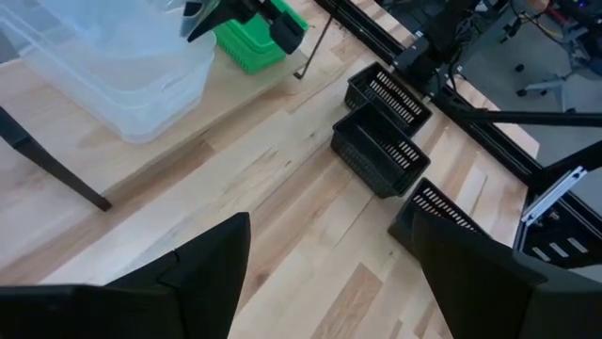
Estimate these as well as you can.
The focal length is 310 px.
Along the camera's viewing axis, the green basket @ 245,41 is 43.8 cm out.
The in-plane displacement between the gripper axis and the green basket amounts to 9.5 cm to the left and 8.3 cm up.
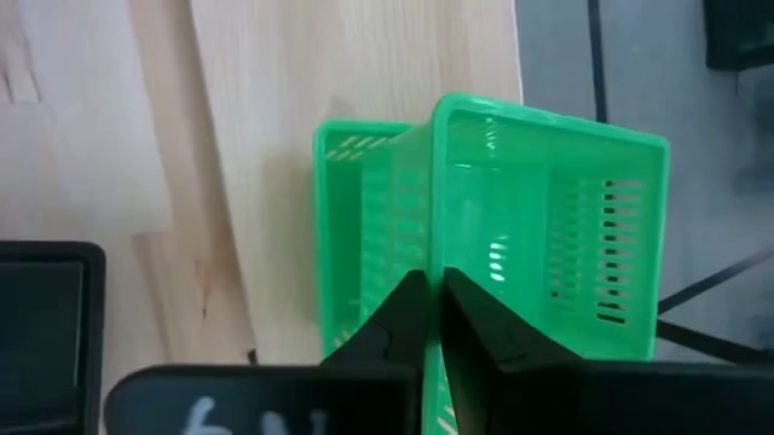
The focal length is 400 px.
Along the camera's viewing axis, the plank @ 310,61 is 20.7 cm out.
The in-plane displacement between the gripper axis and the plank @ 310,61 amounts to 5.2 cm to the left and 6.1 cm up.
